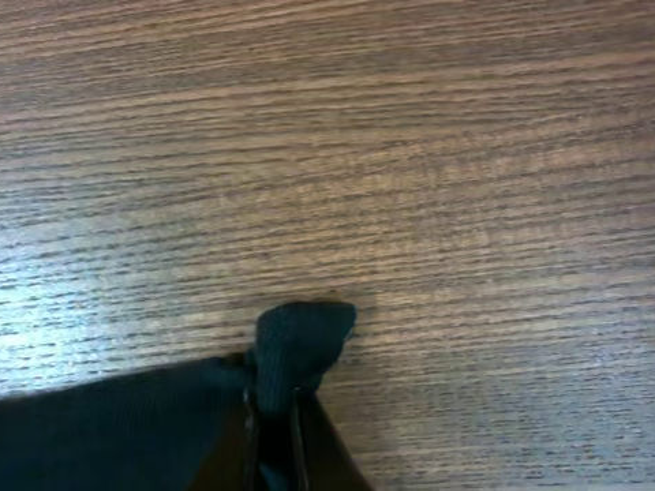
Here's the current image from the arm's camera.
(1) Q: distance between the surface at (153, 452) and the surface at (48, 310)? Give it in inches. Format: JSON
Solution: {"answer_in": 1.7}
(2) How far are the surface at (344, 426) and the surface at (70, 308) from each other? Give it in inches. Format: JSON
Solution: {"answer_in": 2.9}
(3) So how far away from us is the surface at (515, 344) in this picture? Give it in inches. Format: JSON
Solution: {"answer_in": 4.0}
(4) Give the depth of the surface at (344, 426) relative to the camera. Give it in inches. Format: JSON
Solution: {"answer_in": 4.0}
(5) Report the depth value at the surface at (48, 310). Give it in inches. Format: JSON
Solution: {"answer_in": 4.1}
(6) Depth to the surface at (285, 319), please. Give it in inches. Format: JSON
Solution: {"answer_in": 3.9}
